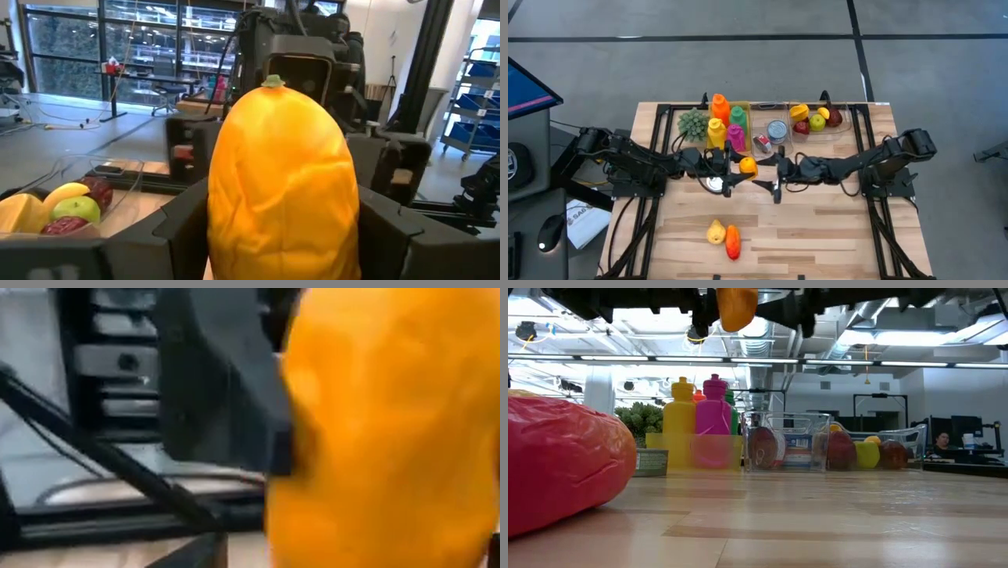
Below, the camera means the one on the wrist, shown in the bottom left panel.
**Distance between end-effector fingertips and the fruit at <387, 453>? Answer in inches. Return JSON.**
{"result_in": 1}

